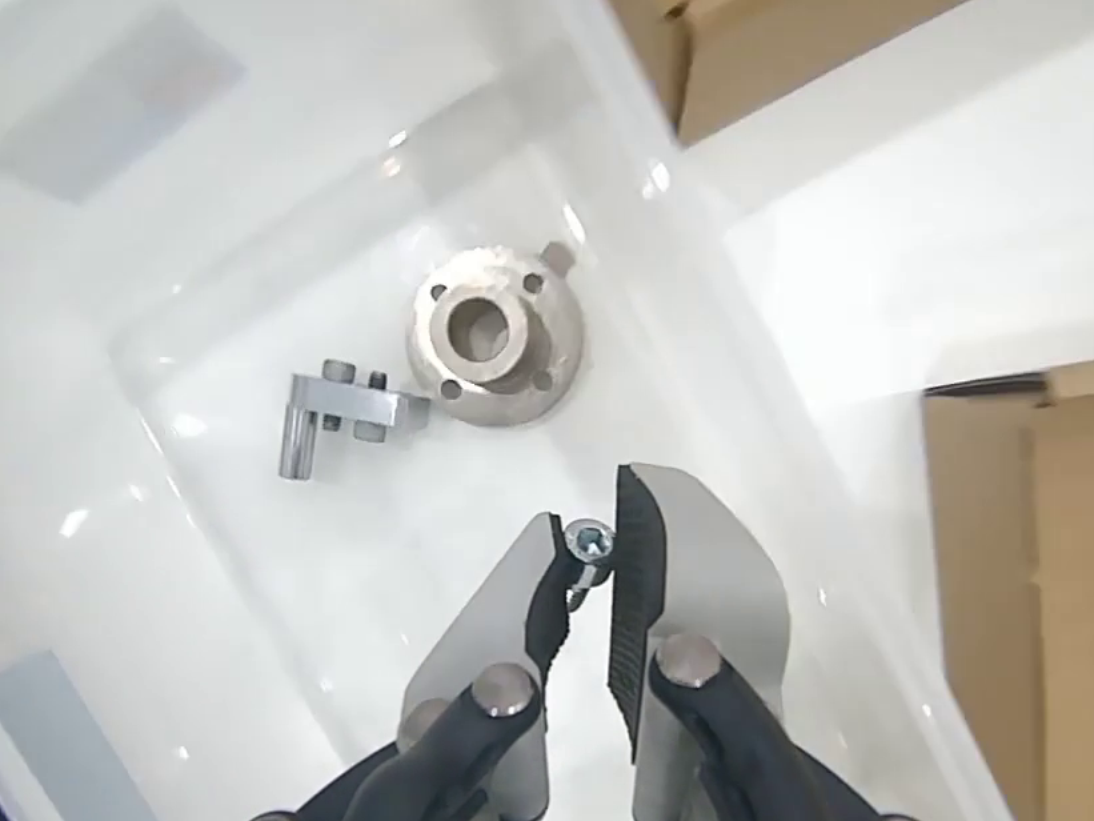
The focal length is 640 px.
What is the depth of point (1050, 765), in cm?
21.7
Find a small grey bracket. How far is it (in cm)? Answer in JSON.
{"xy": [376, 409], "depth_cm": 20.0}
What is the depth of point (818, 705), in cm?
22.4
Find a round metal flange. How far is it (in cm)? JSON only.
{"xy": [495, 331], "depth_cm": 20.2}
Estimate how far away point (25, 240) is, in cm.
22.5
